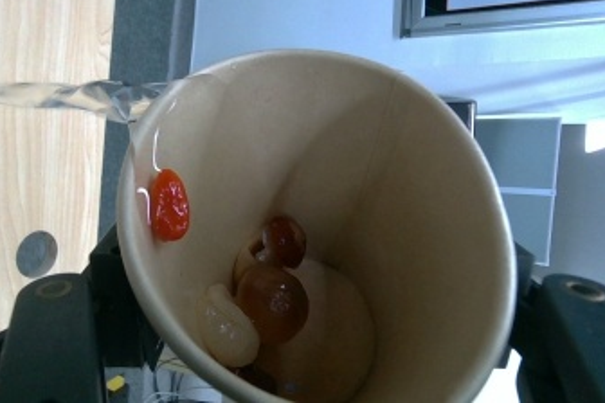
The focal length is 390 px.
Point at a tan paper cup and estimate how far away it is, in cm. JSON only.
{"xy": [299, 134], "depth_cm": 11.8}
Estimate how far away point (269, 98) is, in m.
0.104
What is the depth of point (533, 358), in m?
0.066
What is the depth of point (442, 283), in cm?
8.7
